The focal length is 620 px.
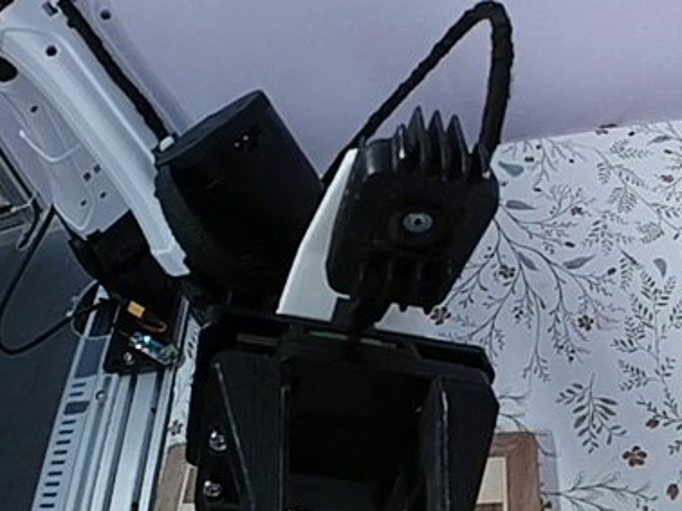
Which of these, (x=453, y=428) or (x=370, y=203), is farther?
(x=453, y=428)

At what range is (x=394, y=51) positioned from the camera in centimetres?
66.9

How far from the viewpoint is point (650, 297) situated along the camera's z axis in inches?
19.15

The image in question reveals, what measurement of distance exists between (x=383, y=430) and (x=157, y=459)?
14.27 inches

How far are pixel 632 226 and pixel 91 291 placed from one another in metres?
0.584

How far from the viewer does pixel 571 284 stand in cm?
51.8

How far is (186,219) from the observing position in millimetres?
253

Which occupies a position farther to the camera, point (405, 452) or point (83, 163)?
point (83, 163)

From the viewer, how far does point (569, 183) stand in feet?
1.998

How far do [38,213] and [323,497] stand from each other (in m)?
0.773

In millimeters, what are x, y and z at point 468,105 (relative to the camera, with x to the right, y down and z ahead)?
(151, -179, 709)

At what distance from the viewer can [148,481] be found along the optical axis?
18.79 inches

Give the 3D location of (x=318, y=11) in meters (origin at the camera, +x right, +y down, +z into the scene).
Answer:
(-0.024, -0.265, 0.636)

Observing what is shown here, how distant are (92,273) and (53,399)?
141 mm

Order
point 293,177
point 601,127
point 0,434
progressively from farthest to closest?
point 601,127 → point 0,434 → point 293,177

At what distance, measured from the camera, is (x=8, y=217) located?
861mm

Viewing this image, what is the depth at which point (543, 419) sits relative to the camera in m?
0.436

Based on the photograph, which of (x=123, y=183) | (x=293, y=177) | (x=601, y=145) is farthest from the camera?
(x=601, y=145)

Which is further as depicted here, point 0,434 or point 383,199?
point 0,434

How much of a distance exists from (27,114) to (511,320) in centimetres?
41.5

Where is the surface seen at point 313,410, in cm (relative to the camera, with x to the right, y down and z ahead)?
(-0.9, 4.9, 19.0)

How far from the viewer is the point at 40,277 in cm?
72.0

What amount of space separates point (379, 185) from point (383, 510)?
0.401 ft
